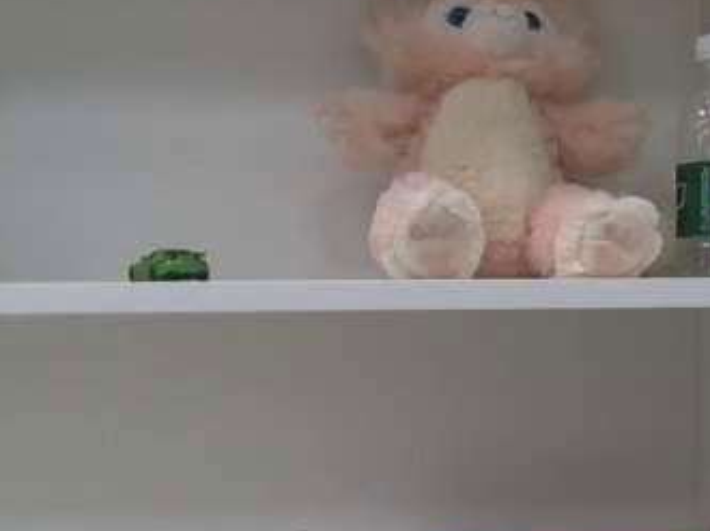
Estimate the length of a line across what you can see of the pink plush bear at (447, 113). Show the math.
Physical span ~ 24.2 cm
Edges: (321, 113), (642, 113)
Span in pixels = 642 - 321 = 321 px
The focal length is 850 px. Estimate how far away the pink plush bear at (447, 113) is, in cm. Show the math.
Depth = focal length * physical span / span in pixels = 850 * 24.2 / 321 = 64.1 cm
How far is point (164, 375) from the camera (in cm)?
74.1
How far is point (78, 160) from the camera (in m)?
0.722
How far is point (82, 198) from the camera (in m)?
0.725
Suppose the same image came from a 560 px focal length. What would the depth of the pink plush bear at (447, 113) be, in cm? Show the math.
Depth = focal length * physical span / span in pixels = 560 * 24.2 / 321 = 42.2 cm
